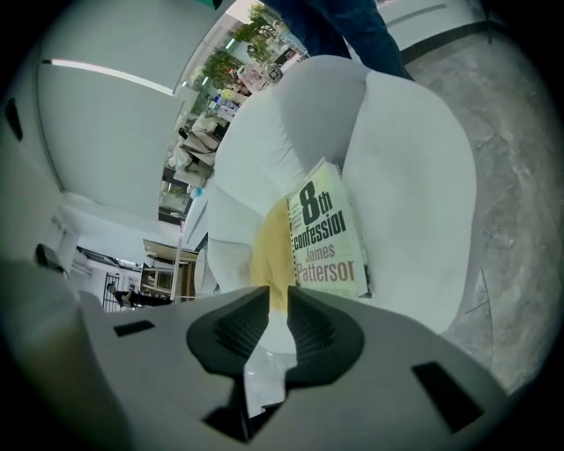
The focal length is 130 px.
### Estimate the distance from the camera to the spot at pixel (337, 167). Measure in cm. Tell me briefly.
The spot at pixel (337, 167) sits 21.2 cm from the camera.

### camera to the spot at pixel (311, 180) distance pls
Measure in cm. Use a full sentence.
From the viewpoint of this photo, the spot at pixel (311, 180) is 24.3 cm away.

### Measure how far the spot at pixel (211, 172) and the spot at pixel (311, 180) are from each other. Measure in cm. Use a full sentence.
The spot at pixel (311, 180) lies at a distance from the spot at pixel (211, 172) of about 94.6 cm.

